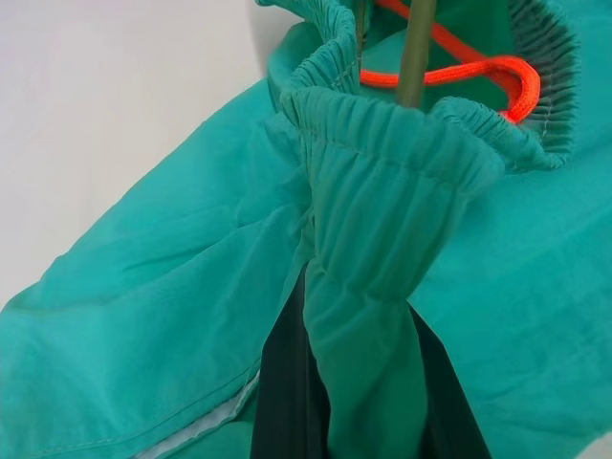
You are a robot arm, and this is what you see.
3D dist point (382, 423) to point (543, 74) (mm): 98
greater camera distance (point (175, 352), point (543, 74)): point (175, 352)
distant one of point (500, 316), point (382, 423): point (500, 316)
